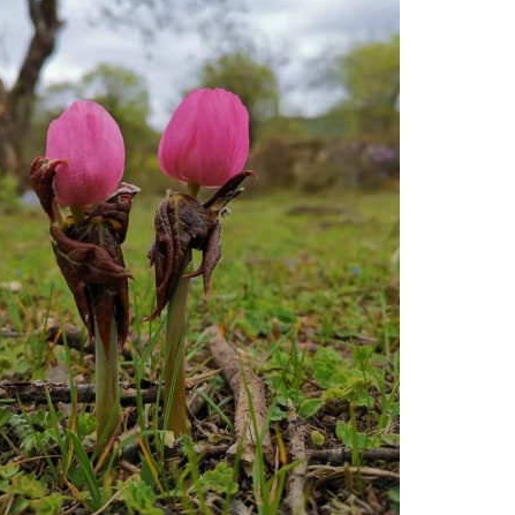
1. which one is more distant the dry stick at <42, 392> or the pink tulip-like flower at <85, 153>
The dry stick is the more distant one.
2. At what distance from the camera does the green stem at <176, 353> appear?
Its depth is about 14.3 inches.
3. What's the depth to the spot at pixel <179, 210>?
Roughly 13.5 inches.
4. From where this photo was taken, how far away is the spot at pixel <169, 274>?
13.6 inches from the camera.
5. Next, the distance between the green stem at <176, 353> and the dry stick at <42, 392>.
Around 3.2 inches, point to point.
